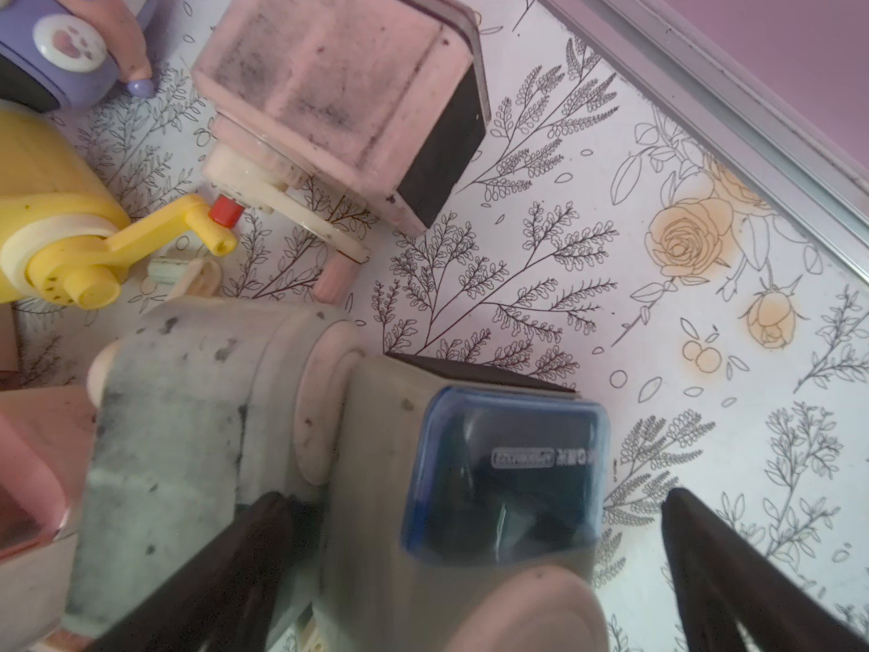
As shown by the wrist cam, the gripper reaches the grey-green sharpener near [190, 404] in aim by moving up.
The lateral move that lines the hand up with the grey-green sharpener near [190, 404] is 78 millimeters left.
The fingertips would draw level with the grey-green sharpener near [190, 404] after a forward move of 21 millimeters.
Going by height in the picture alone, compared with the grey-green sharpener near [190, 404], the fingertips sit lower.
